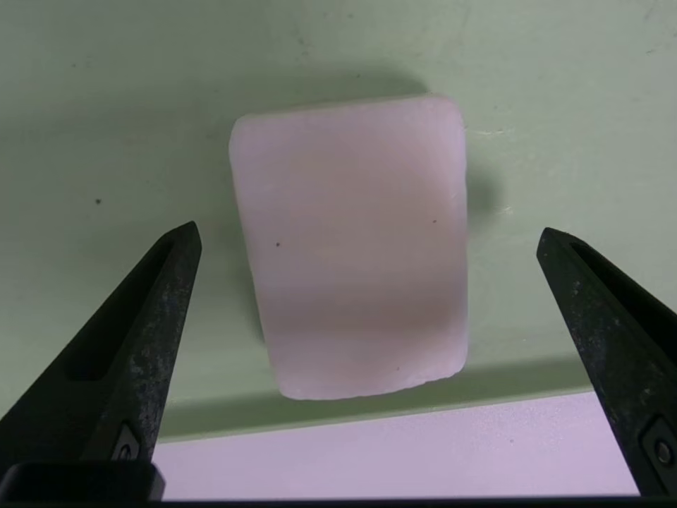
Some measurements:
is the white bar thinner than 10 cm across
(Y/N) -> Y
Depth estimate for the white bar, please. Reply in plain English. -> The scene depth at the white bar is 11.9 cm.
